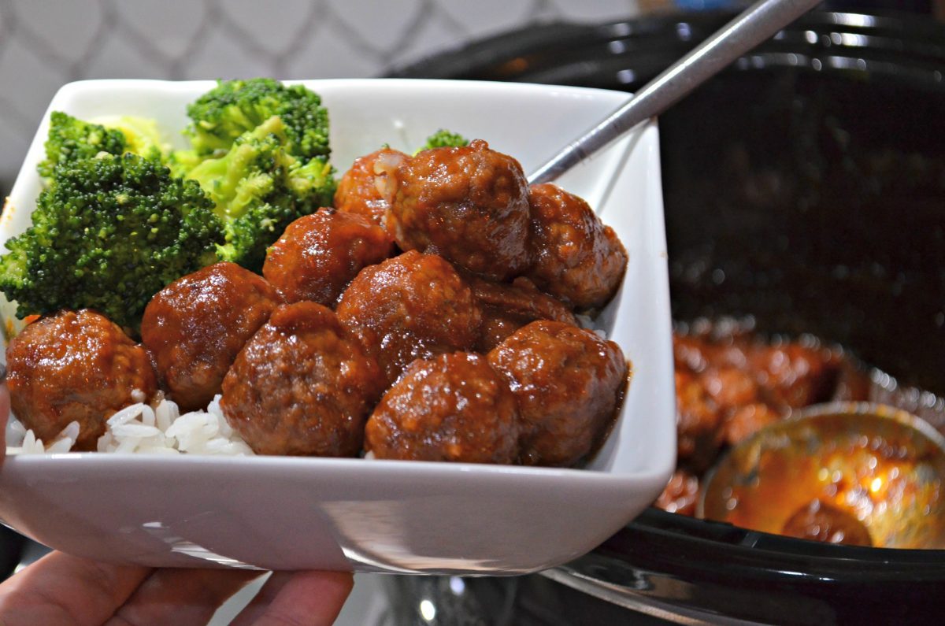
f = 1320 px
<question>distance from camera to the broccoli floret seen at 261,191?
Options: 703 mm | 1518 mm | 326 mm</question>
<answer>326 mm</answer>
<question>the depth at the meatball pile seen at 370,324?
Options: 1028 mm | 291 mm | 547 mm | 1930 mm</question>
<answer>291 mm</answer>
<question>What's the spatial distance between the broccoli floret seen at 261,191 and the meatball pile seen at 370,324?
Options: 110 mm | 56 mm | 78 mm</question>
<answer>56 mm</answer>
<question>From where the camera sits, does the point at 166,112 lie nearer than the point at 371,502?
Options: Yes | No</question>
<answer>No</answer>
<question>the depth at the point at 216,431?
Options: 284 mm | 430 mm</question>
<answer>284 mm</answer>
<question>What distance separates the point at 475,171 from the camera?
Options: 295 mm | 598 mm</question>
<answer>295 mm</answer>
